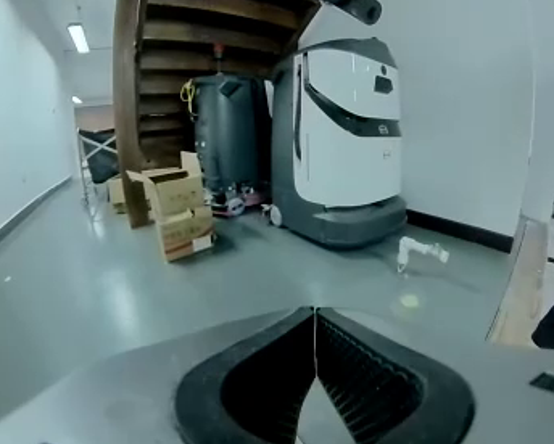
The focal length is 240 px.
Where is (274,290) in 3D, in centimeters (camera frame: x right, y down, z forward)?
(-1.3, 28.0, 98.8)

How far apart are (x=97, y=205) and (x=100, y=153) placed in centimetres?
53.7

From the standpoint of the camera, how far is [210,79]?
1.547 meters

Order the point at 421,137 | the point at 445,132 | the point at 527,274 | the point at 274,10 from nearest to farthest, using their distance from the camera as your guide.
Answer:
the point at 527,274 < the point at 445,132 < the point at 421,137 < the point at 274,10

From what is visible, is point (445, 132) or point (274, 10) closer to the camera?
point (445, 132)

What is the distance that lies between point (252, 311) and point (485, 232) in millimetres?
1309

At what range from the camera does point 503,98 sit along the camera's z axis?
2.620ft

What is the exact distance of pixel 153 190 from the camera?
1.286 meters

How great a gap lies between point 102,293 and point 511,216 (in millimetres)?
2041

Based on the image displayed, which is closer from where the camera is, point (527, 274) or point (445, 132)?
point (527, 274)

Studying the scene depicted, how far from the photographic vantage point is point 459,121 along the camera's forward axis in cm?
102.4

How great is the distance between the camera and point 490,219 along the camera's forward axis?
104.5 cm

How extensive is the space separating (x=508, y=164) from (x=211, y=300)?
155.2cm

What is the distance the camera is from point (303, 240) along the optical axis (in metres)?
1.404

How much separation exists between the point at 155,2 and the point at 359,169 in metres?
1.594

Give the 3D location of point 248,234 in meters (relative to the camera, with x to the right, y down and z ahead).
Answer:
(-0.178, 0.077, 1.536)

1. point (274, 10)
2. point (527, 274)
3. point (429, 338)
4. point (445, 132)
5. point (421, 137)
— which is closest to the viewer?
point (429, 338)

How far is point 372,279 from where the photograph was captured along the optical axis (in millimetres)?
996

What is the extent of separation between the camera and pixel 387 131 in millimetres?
1103

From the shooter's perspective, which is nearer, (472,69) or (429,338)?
(429,338)

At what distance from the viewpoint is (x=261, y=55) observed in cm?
187.7

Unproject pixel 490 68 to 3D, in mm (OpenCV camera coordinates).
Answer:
(1072, -766, 789)

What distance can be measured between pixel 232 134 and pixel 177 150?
1.280m
